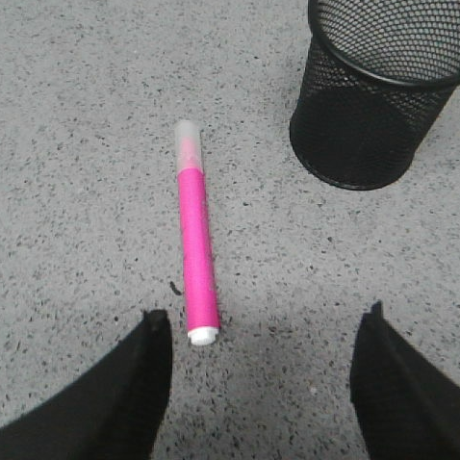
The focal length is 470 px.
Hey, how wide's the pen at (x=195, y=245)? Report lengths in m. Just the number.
0.014
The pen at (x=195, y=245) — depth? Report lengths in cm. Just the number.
24.9
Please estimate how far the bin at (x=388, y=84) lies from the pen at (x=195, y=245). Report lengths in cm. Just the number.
12.3
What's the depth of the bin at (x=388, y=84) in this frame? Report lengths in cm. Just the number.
20.6
